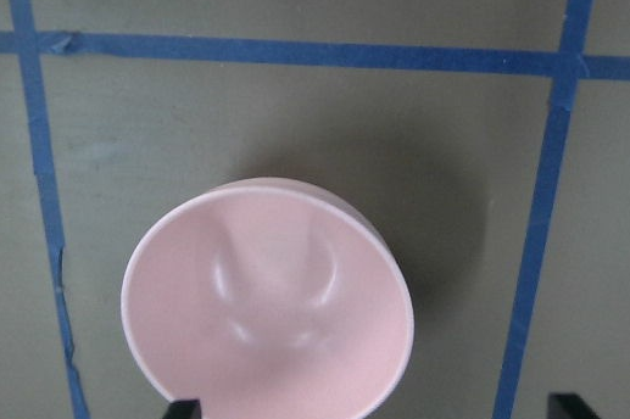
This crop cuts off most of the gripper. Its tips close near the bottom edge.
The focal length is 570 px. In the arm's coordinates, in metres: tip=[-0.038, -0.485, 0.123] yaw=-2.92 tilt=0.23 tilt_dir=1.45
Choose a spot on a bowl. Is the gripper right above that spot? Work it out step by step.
Bowl: at (268, 312)
Spot straight below the gripper: (373, 266)
Offset right in the picture: about -0.053 m
Offset up in the picture: about -0.035 m
Picture right, in the arm's axes = (cos(yaw), sin(yaw)) = (cos(-2.92), sin(-2.92)) = (-0.976, -0.220)
Picture up, in the arm's axes = (-sin(yaw), cos(yaw)) = (0.220, -0.976)
Move = offset right * picture right + offset up * picture up = -0.053 * (-0.976, -0.220) + (-0.035) * (0.220, -0.976) = (0.044, 0.046) m
Target = tip + move = (-0.038, -0.485) + (0.044, 0.046) = (0.006, -0.439) m
Distance to move = sqrt(0.044^2 + 0.046^2) = 0.064 m
Lined up (within 0.02 m)? 0.064 >= 0.02, so no
